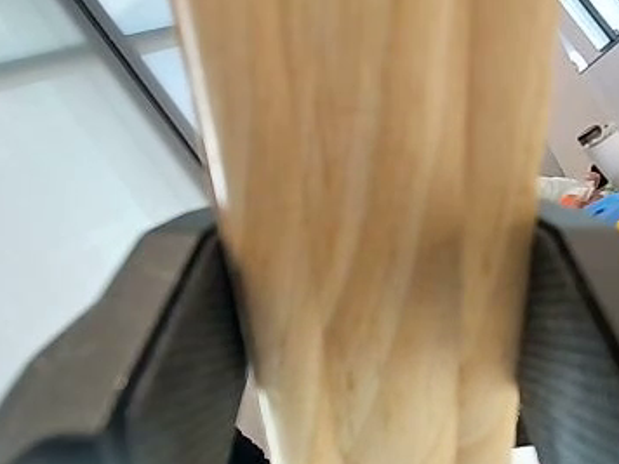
The distance from the camera to the spot at <366, 157> comes out to 68 millimeters.
In the real scene, the spot at <230, 360> and the spot at <364, 162> are separated by 37 millimeters, point to point.
The actual distance between the spot at <155, 372> and the spot at <366, 157> is close to 36 millimeters.
From the lens, the spot at <439, 259> is about 73 millimeters away.
The z-distance from the camera to the spot at <364, 162> is 68 millimeters.
